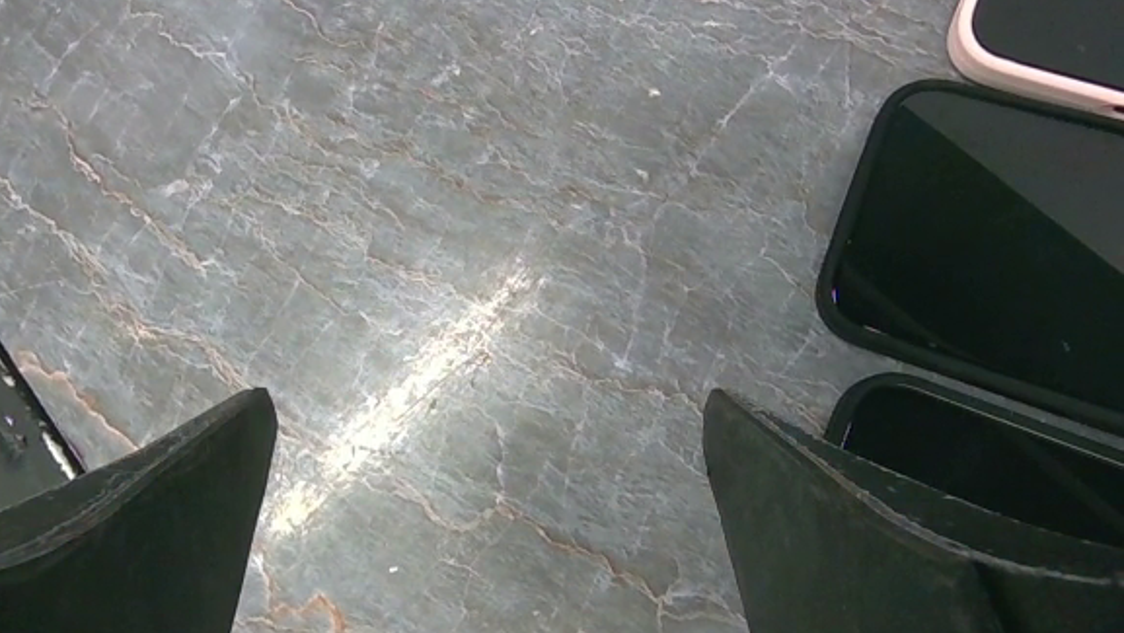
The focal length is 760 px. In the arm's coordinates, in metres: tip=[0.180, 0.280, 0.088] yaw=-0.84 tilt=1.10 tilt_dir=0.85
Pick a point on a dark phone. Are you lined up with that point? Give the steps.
Dark phone: at (1056, 482)
Where the gripper would land if it went straight down: (550, 431)
Gap right in the image: about 0.125 m
Gap up in the image: about -0.015 m
Image right, in the arm's axes = (cos(yaw), sin(yaw)) = (cos(-0.84), sin(-0.84)) = (0.667, -0.745)
Image up, in the arm's axes = (-sin(yaw), cos(yaw)) = (0.745, 0.667)
Move = gap right * image right + gap up * image up = 0.125 * (0.667, -0.745) + (-0.015) * (0.745, 0.667) = (0.072, -0.103) m
Target = tip + move = (0.180, 0.280) + (0.072, -0.103) = (0.252, 0.177) m
Distance to move = sqrt(0.072^2 + (-0.103)^2) = 0.126 m
Lined up (within 0.02 m)? 0.126 >= 0.02, so no
